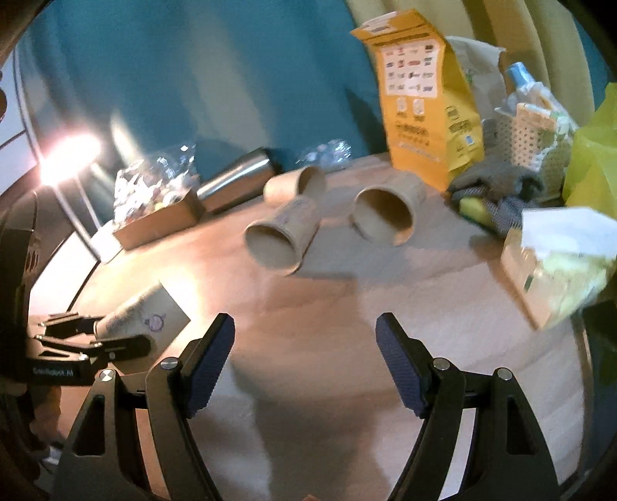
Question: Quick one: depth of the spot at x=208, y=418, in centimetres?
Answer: The depth is 16.2 cm.

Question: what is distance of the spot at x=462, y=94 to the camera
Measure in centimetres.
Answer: That's 20.2 cm.

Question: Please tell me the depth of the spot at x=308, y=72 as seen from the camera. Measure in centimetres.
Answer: I'd say 36.3 cm.

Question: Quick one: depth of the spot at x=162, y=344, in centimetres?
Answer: Its depth is about 16.7 cm.

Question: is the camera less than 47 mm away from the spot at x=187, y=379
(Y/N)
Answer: N

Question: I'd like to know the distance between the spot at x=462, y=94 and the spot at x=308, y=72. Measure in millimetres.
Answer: Close to 292 mm.

